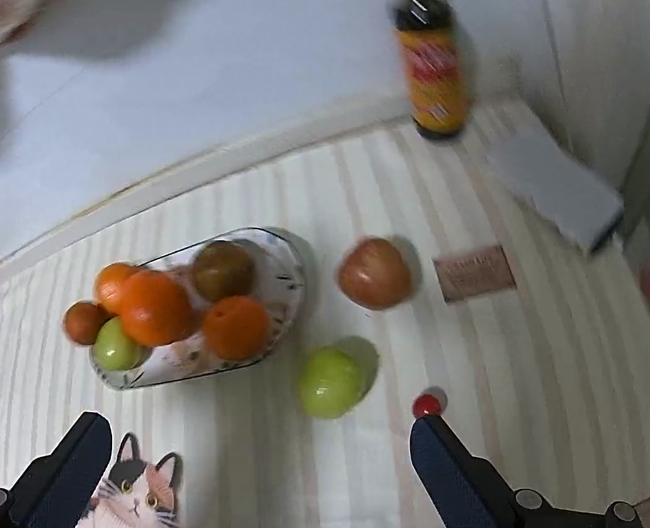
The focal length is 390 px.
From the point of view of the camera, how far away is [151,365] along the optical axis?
392 millimetres

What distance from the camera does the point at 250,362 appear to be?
0.345 meters

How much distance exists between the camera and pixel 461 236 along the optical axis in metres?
0.378

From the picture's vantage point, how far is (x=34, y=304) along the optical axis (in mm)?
524

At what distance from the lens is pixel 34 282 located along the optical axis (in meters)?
0.553

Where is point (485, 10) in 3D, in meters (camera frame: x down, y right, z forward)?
(-0.295, 0.197, 0.352)

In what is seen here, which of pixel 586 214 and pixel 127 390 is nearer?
pixel 586 214

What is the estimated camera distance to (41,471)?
6.2cm

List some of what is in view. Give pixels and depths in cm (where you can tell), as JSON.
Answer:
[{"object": "grey flat box", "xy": [555, 190], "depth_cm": 35.6}, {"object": "small red cherry tomato", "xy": [427, 404], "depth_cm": 29.8}, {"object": "dark sauce bottle", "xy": [431, 45], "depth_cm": 32.4}, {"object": "oval glass dish", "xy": [294, 284]}, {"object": "small brown card", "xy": [477, 273], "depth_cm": 35.6}, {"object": "green apple", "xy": [332, 382], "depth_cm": 29.6}]

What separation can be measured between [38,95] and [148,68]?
0.139 metres

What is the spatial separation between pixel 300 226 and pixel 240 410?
210 mm

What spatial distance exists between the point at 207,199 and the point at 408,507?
0.437 meters

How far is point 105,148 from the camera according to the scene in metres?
0.430

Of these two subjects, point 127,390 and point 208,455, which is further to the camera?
point 127,390

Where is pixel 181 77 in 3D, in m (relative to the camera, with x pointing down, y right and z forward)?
(-0.214, -0.150, 0.378)

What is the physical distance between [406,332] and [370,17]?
327 mm

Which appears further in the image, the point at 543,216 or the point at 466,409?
the point at 543,216

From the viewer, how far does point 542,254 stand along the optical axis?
0.345 meters
